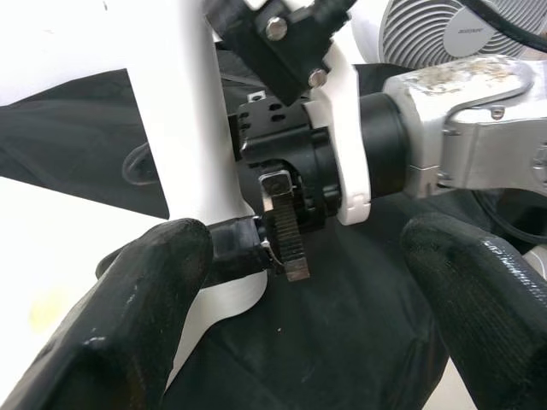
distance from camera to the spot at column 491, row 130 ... 13.0 cm
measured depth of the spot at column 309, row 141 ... 13.4 cm
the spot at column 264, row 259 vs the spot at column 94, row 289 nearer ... the spot at column 94, row 289
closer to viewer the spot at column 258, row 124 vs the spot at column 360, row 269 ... the spot at column 258, row 124
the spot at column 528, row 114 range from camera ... 12.9 cm
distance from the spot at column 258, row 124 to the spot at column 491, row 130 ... 9.0 cm
